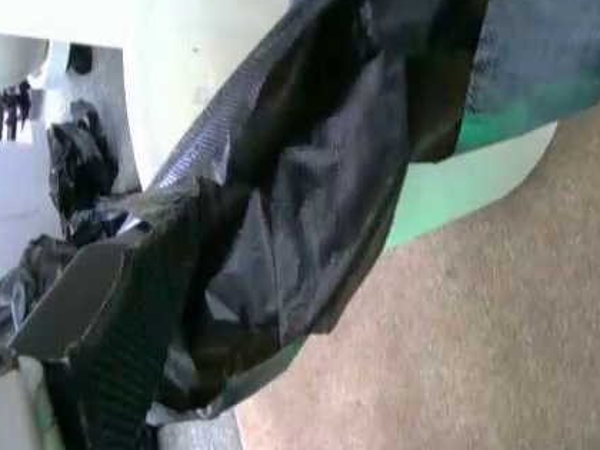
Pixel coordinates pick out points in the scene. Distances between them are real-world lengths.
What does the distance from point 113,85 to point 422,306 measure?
2.969 feet

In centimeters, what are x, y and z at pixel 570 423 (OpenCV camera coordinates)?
(22.7, 12.5, 37.3)

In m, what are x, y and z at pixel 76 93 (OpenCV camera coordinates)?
(-0.606, -0.271, 1.326)

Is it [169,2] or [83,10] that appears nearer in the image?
[169,2]

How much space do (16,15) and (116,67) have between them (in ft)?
1.18

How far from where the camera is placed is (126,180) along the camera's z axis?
43.65 inches

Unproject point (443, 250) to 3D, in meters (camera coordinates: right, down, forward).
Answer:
(0.146, 0.020, 0.463)

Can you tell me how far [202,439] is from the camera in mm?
904

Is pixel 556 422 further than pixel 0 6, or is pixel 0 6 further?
pixel 0 6

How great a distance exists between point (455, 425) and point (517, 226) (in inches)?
6.65

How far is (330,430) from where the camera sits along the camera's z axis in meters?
0.61

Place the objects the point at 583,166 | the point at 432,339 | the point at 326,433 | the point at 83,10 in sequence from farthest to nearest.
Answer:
1. the point at 83,10
2. the point at 326,433
3. the point at 432,339
4. the point at 583,166

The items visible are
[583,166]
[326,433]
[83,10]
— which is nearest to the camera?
[583,166]

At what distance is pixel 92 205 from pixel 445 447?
946mm

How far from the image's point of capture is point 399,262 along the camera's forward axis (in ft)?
1.66

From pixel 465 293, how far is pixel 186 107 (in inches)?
11.27

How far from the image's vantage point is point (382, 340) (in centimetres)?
53.5

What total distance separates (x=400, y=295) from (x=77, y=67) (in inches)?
41.58

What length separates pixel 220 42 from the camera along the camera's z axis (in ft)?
1.25

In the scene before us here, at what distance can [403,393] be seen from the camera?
1.689 feet

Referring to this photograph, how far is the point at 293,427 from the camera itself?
2.219 ft

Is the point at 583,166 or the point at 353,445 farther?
the point at 353,445

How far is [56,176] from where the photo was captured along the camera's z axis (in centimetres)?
112.0
